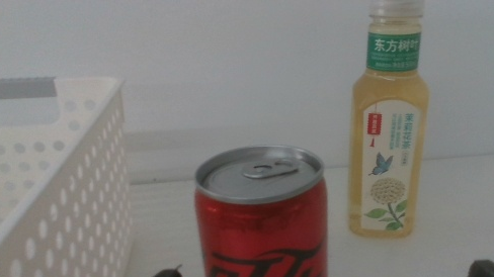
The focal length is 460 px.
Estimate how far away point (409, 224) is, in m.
0.409
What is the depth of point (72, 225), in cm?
24.7
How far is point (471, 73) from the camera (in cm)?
53.0
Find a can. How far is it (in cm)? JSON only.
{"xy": [263, 252], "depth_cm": 17.4}
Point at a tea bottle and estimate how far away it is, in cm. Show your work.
Pixel: (390, 127)
Endpoints: (352, 117), (426, 120)
Apparent size = √((426 − 352)² + (120 − 117)²) = 74 px
Physical size ≈ 5.6 cm
Depth = focal length × physical size ÷ apparent size = 460 × 5.6 ÷ 74 = 34.8 cm
